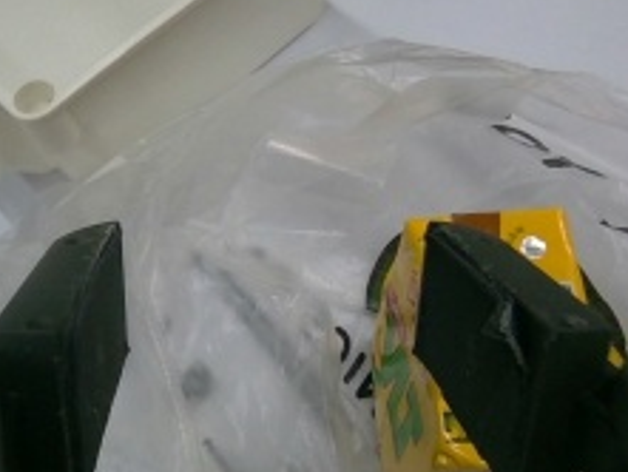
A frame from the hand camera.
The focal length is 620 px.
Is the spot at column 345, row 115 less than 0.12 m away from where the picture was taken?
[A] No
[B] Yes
A
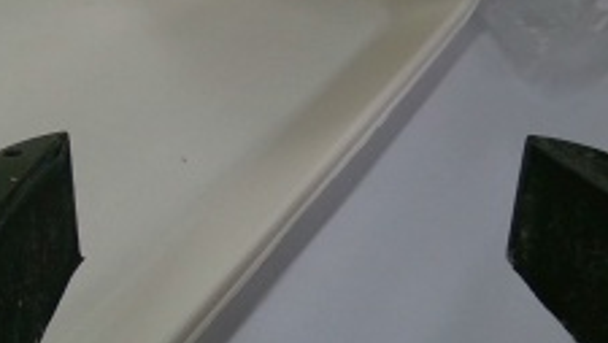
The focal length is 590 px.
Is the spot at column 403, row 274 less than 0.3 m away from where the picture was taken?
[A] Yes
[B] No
A
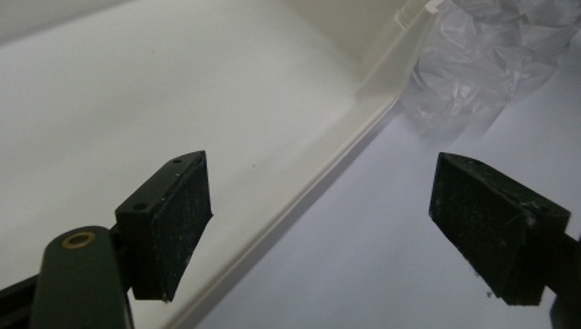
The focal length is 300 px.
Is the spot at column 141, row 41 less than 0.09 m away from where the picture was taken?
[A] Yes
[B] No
B
